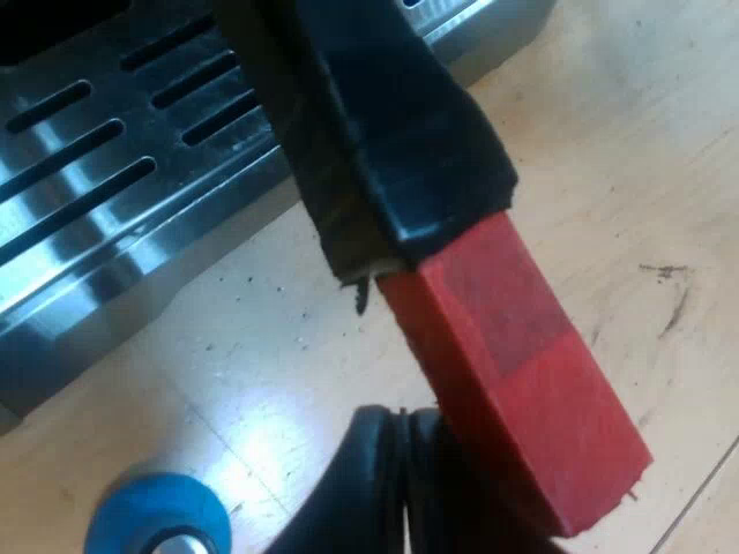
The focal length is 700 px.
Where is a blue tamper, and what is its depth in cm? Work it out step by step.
Pixel: (156, 519)
Edge pixels: (94, 513), (228, 513)
Apparent size = 228 - 94 = 134 px
Real size: about 4.7 cm
Distance from the camera = focal length * real size / apparent size = 700 * 4.7 / 134 = 24.6 cm
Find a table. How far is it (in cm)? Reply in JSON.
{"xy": [624, 173], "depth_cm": 39.8}
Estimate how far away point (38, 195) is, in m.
0.219
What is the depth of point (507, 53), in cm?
37.7
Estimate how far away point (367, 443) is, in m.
0.099
